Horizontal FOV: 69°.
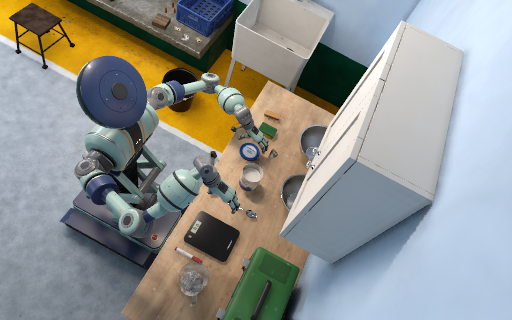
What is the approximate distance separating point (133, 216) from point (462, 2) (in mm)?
1513

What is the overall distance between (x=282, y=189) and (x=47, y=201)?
1683 millimetres

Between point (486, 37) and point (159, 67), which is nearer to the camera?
point (486, 37)

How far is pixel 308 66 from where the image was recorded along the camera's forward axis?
10.839ft

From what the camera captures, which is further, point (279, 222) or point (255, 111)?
point (255, 111)

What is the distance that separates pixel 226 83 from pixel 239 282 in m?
1.91

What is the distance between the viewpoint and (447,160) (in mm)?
914

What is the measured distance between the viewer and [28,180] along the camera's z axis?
254.3 cm

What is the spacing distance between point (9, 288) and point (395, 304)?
230.1 cm

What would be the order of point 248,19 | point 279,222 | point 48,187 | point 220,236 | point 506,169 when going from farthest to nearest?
point 248,19 → point 48,187 → point 279,222 → point 220,236 → point 506,169

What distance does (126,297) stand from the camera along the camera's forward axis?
2.33 metres

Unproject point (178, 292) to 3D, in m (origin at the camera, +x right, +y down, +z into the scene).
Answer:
(-0.330, 0.564, 1.590)

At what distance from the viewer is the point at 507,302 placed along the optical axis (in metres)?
0.52

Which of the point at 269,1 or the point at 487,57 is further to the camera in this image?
the point at 269,1

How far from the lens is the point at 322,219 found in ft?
3.79

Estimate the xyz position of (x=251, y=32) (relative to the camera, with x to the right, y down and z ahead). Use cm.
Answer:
(-3.0, -85.8, 251.3)

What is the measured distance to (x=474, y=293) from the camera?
590 millimetres

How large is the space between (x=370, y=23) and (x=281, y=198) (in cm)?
163.0

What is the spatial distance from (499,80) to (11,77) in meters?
3.22

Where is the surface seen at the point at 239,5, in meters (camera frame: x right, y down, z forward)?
(-0.138, -1.292, 3.125)

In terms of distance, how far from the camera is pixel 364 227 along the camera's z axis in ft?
3.57

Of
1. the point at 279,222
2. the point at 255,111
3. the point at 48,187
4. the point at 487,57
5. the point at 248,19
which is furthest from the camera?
the point at 248,19

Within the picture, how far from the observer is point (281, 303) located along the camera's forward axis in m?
1.49
